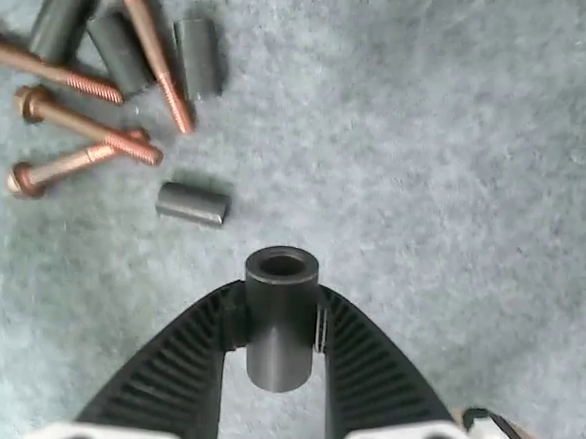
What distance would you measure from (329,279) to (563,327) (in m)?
0.132

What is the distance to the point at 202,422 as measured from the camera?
3.33 inches

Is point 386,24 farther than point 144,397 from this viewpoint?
Yes

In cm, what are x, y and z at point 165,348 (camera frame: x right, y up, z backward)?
(-2.8, -2.9, -9.9)

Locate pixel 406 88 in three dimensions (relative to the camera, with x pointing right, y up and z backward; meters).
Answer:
(0.054, 0.062, -0.209)

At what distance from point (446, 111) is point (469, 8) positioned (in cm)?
4.5

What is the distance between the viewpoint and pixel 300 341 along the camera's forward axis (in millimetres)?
124

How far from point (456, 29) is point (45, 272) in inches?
9.92

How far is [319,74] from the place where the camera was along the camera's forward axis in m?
0.211

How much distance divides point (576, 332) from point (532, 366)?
0.101 ft

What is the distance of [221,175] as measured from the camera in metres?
0.231

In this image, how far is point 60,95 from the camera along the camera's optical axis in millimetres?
225

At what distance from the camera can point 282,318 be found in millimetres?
119

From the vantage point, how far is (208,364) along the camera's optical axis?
9.8 cm

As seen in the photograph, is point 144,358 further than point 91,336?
No

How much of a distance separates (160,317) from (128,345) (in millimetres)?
29

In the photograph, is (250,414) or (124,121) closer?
(124,121)

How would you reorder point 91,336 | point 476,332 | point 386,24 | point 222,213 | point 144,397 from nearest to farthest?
1. point 144,397
2. point 386,24
3. point 222,213
4. point 476,332
5. point 91,336

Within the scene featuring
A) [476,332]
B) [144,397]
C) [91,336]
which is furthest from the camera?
[91,336]

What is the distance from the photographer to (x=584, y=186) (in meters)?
0.217

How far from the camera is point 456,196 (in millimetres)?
224

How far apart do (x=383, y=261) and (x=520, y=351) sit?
0.316 ft

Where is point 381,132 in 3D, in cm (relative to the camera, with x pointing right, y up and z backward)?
(4.4, 4.3, -21.7)
